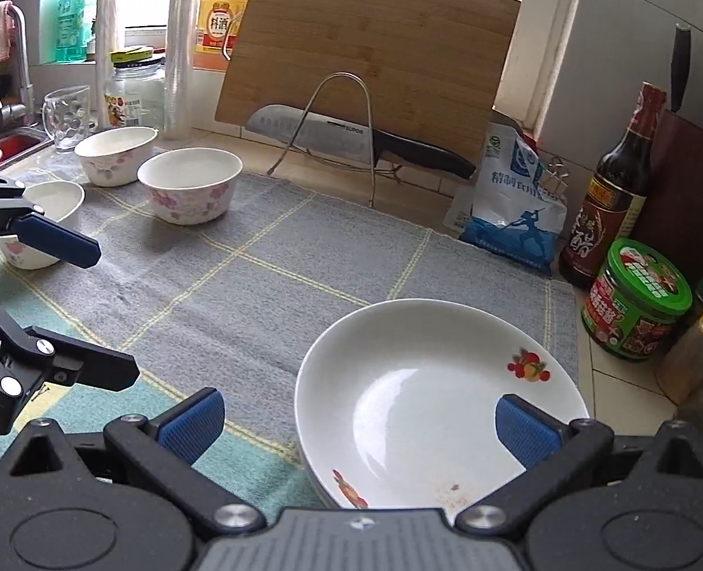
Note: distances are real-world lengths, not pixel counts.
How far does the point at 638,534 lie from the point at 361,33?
54.4cm

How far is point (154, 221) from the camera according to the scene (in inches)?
16.15

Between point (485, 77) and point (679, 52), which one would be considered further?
point (485, 77)

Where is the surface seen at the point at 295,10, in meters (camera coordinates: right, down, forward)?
(-0.076, -0.362, 0.467)

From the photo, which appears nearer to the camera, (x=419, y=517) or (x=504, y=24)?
(x=419, y=517)

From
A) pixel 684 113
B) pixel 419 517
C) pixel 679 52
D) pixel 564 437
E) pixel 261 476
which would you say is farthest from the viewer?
pixel 684 113

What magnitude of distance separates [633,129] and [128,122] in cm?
69.6

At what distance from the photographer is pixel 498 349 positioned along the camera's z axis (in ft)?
0.938

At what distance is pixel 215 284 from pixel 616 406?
1.177 feet

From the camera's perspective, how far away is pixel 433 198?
0.557 metres

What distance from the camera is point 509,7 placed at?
1.317ft

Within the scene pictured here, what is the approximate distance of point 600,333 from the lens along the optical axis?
35.5 centimetres

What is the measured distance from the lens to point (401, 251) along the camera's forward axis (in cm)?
43.3

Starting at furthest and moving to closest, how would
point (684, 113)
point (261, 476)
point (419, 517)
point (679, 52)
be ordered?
point (684, 113), point (679, 52), point (261, 476), point (419, 517)

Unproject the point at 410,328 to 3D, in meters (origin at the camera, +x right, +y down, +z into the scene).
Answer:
(0.041, 0.030, 0.293)

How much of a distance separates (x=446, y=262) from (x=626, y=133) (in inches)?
9.70

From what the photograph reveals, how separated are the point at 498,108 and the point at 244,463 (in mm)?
579

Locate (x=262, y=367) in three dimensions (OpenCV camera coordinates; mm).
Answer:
(-62, 57, 286)

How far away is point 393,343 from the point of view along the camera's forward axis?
28.9 centimetres

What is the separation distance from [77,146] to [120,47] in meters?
0.289

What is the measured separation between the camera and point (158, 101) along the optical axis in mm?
585

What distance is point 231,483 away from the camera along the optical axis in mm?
214

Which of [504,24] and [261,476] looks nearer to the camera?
[261,476]
